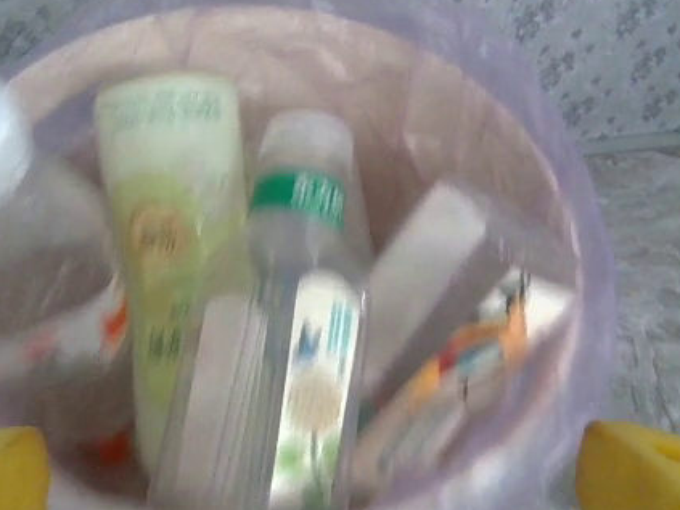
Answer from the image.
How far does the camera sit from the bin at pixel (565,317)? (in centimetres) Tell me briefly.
Maybe 24.0 centimeters.
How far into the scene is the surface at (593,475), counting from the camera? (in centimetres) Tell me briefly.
About 9.2 centimeters.
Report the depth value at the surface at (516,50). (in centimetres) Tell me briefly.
It's 62.9 centimeters away.
